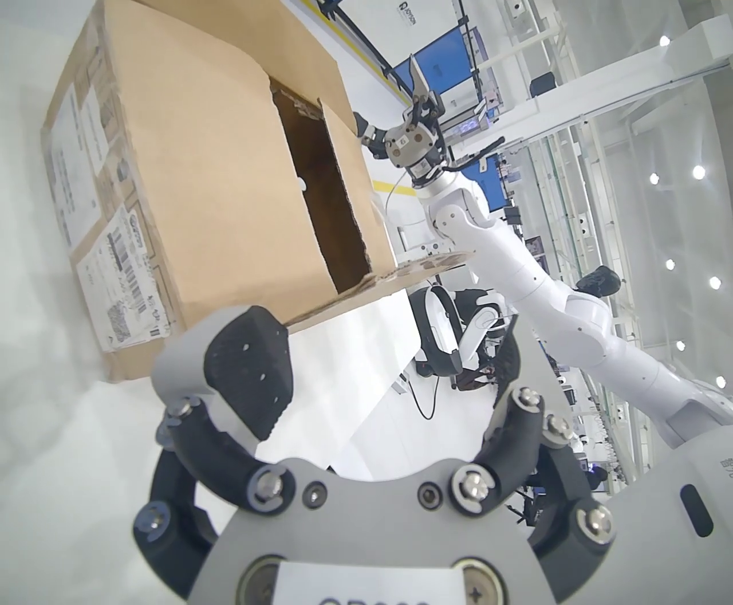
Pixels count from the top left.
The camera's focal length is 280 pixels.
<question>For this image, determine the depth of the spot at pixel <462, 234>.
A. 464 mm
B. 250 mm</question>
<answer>A</answer>
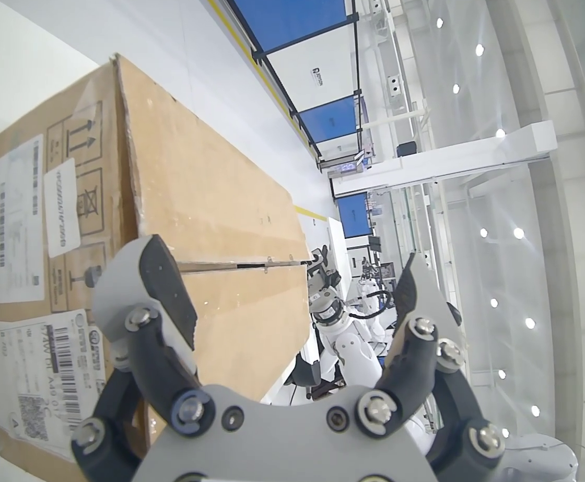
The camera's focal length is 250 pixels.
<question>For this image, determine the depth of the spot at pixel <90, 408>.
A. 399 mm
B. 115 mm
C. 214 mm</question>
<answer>B</answer>
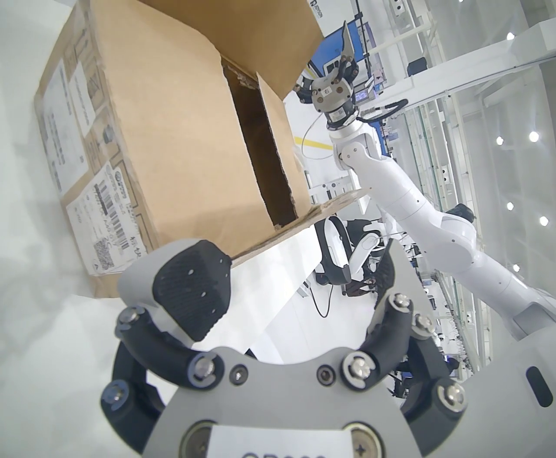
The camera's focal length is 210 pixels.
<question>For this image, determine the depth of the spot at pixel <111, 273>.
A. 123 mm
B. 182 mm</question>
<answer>B</answer>
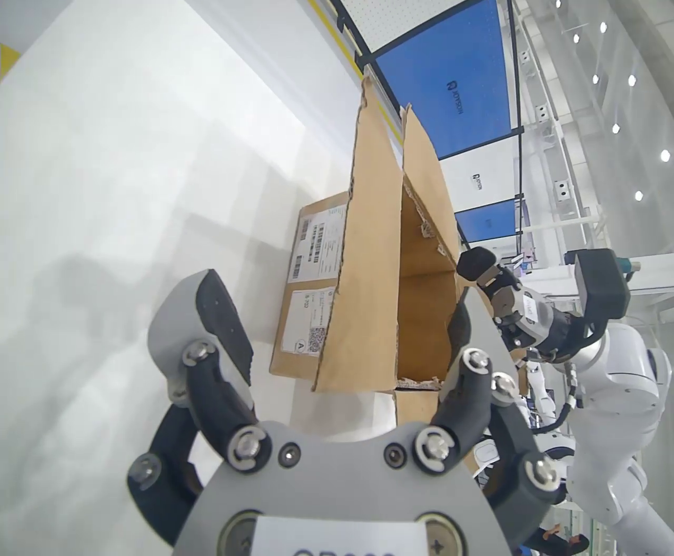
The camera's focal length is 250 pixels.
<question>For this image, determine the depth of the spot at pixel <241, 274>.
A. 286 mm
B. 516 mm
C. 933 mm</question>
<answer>A</answer>
